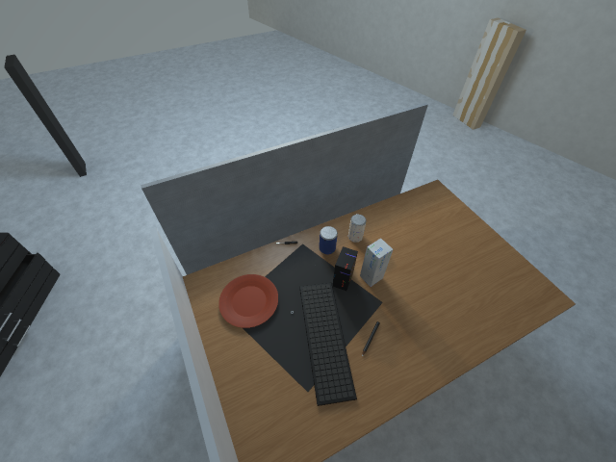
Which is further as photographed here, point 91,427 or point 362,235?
point 91,427

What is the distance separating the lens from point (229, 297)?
128.4cm

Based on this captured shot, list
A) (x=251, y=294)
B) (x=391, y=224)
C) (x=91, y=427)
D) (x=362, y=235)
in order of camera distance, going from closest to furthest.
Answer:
(x=251, y=294) → (x=362, y=235) → (x=391, y=224) → (x=91, y=427)

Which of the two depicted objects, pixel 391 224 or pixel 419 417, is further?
pixel 419 417

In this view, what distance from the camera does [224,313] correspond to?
4.059 feet

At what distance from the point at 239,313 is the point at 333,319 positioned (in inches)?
14.09

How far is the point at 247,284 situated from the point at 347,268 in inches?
16.37

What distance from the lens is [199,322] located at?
1.228 meters

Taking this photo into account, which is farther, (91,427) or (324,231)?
(91,427)

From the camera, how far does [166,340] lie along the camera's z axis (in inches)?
76.10

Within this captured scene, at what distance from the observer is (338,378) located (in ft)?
3.578

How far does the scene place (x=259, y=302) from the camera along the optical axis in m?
1.277

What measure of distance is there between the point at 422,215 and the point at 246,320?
0.950m

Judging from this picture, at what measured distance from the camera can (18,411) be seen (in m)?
1.691

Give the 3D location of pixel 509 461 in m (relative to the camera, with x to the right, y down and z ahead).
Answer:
(0.967, 1.105, 1.575)

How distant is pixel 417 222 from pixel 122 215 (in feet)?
7.217

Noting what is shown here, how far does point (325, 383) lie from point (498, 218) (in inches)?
84.29

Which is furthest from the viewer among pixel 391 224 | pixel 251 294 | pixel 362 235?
pixel 391 224

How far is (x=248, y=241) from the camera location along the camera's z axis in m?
1.755

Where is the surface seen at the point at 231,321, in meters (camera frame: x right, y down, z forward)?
(-0.283, 0.336, 1.215)

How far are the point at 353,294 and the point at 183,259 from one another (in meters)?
0.864

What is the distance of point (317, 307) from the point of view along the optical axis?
125.5 cm

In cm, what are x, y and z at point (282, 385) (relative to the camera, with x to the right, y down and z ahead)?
(-8.5, 51.4, 109.2)
